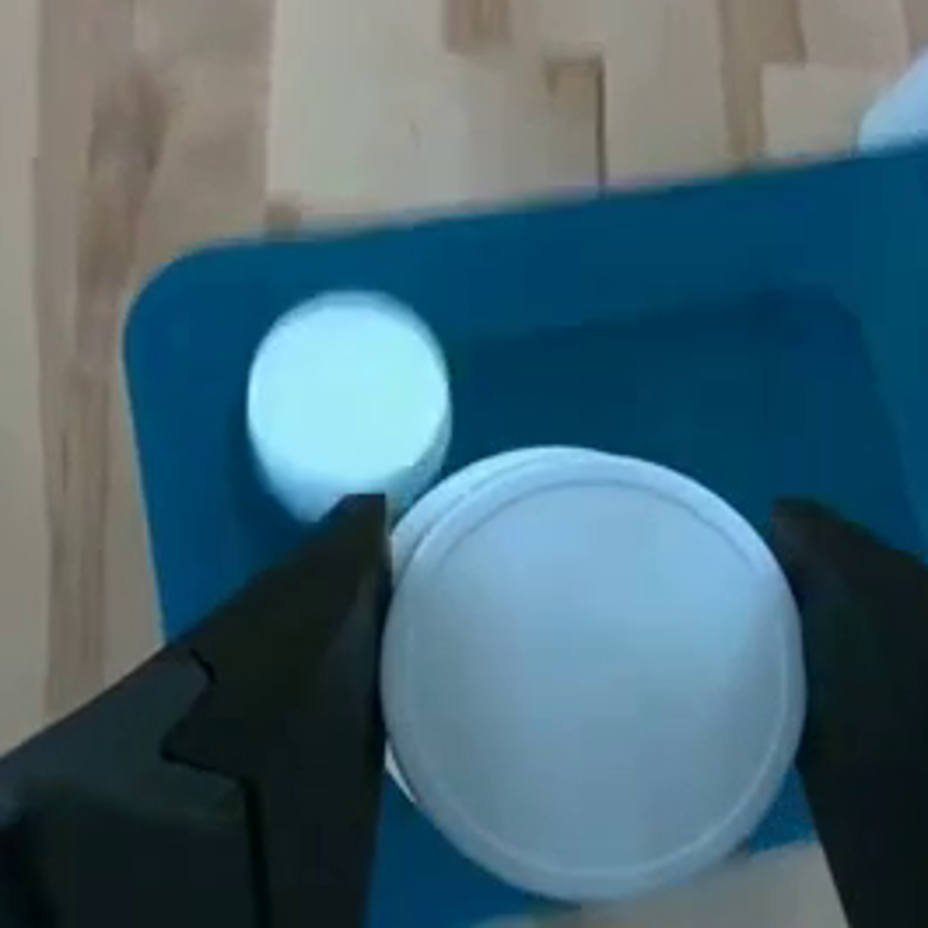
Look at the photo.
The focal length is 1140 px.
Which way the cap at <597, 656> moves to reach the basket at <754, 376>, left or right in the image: right.
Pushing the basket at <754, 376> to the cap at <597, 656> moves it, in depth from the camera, closer
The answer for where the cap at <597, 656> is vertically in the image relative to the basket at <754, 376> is down.
